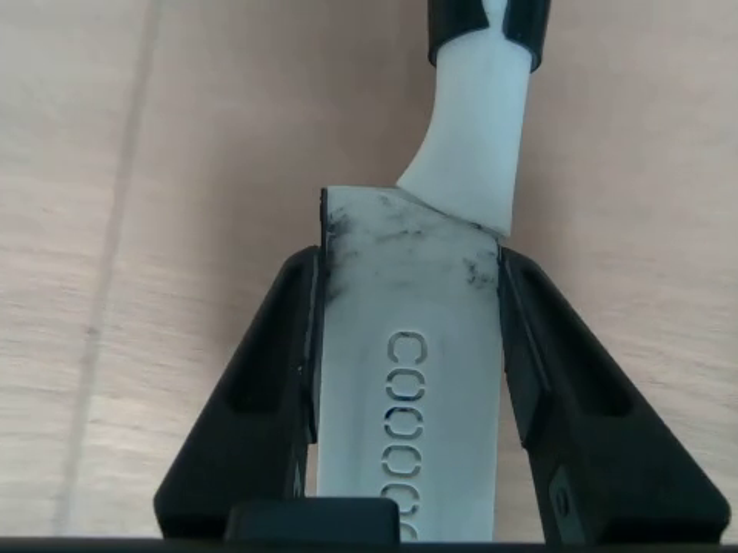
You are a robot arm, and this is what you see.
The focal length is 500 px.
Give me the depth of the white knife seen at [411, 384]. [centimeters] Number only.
12.1
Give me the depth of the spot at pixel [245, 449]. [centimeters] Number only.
7.5
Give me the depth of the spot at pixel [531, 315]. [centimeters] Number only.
10.3
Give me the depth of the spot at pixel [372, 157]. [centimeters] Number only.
16.0
